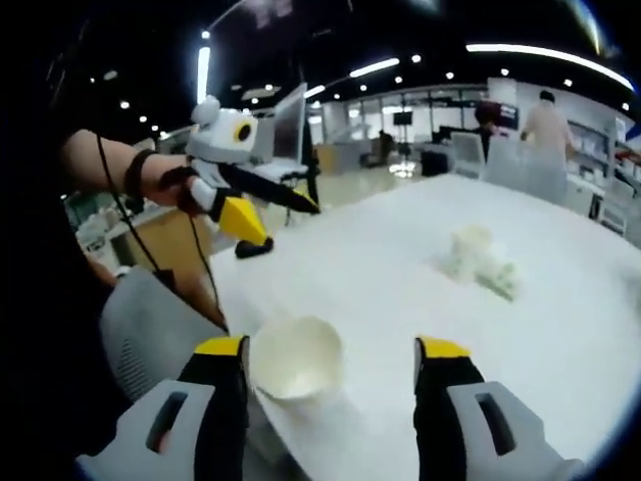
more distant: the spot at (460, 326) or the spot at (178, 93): The spot at (178, 93)
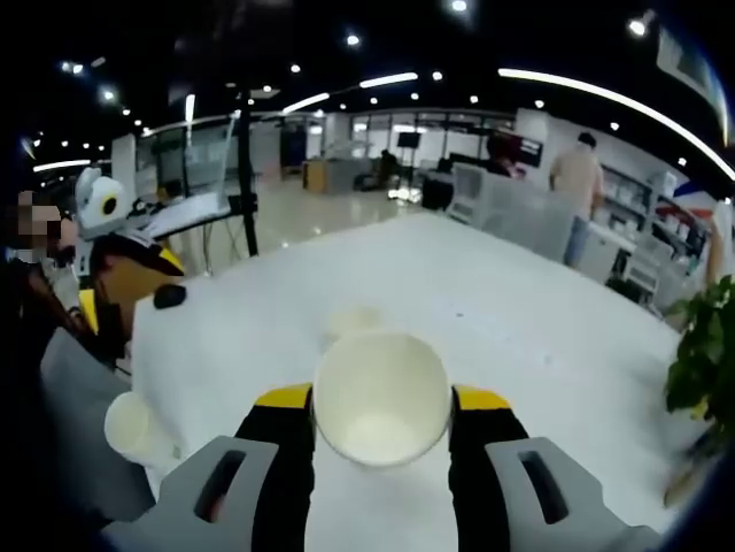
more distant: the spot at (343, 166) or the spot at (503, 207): The spot at (343, 166)
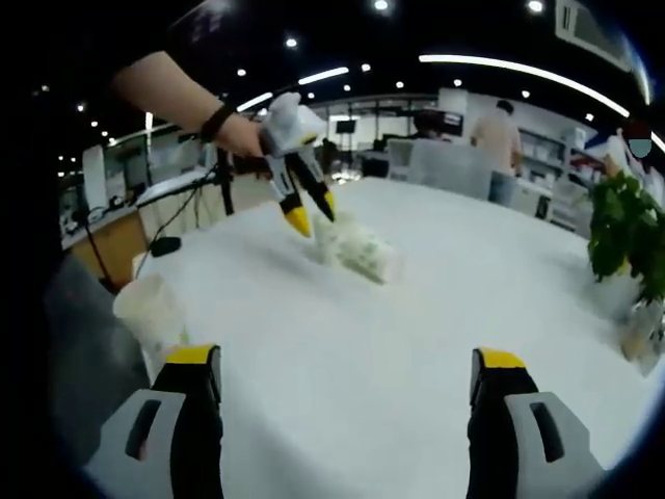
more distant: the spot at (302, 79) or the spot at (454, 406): The spot at (302, 79)
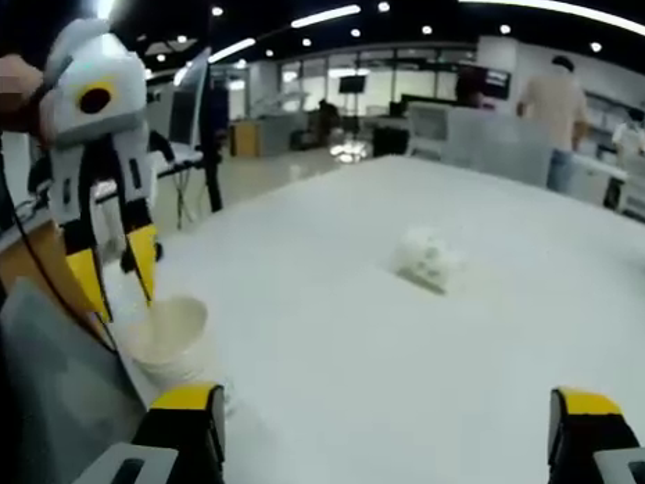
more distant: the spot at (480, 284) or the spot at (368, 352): The spot at (480, 284)
